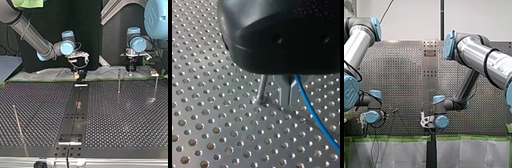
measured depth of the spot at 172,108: 26 centimetres.
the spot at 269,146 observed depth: 24 centimetres.
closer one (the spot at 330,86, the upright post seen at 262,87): The upright post seen at 262,87.
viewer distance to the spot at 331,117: 28 centimetres.
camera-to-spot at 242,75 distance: 31 centimetres.
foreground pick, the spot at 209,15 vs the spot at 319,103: The spot at 319,103.
